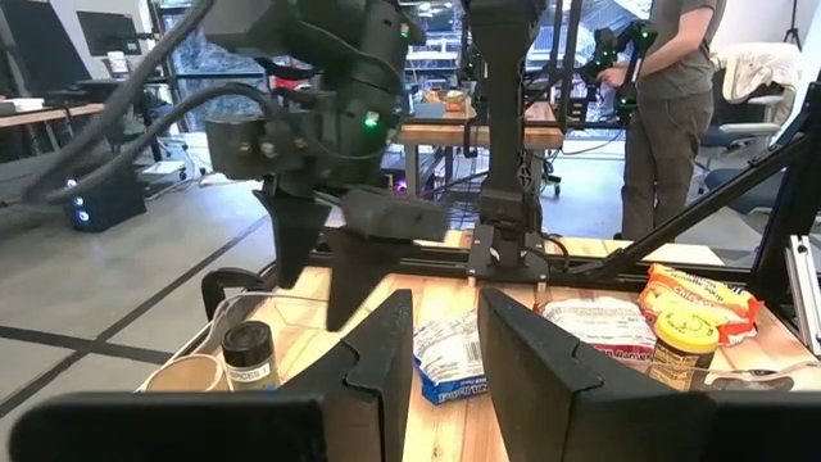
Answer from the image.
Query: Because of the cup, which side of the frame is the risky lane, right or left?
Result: left
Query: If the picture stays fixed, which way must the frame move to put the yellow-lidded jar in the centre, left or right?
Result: right
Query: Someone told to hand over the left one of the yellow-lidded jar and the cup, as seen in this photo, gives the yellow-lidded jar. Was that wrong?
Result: yes
